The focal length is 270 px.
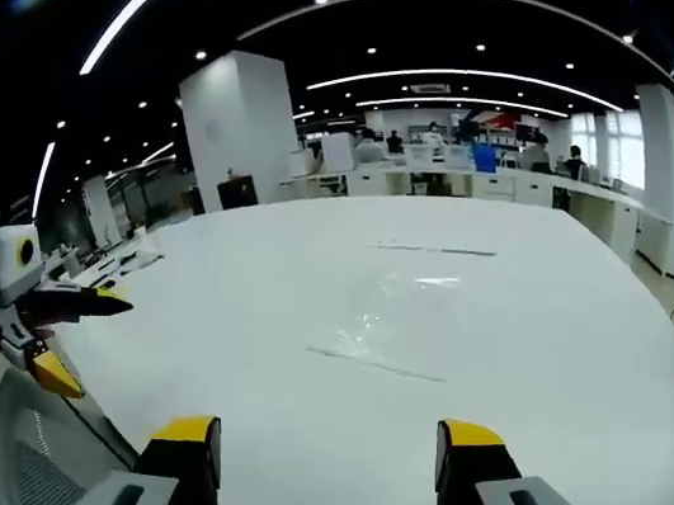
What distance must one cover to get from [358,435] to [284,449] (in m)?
0.070

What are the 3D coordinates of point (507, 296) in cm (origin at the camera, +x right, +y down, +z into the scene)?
(27.8, 6.1, 37.0)

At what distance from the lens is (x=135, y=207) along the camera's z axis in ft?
14.632

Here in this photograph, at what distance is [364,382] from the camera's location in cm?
26.1

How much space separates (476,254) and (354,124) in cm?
515.8

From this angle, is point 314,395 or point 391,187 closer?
point 314,395

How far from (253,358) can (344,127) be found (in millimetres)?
5311

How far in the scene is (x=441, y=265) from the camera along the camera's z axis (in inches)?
19.51

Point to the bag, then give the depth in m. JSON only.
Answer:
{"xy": [395, 329], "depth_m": 0.340}

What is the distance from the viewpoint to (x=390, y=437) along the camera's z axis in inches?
7.63

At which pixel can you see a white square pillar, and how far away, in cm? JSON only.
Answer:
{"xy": [239, 126], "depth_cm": 244.6}

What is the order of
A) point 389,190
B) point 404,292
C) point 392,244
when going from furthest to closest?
1. point 389,190
2. point 392,244
3. point 404,292

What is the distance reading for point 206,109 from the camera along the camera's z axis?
2425 mm

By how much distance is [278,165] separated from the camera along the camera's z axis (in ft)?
9.306

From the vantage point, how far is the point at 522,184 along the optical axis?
190.3 cm

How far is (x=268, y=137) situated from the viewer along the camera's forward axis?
8.833 ft

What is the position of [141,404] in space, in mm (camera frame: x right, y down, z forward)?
(-255, 186, 236)

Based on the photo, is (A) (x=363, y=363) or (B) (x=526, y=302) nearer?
(A) (x=363, y=363)

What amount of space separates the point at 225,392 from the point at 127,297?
536 mm
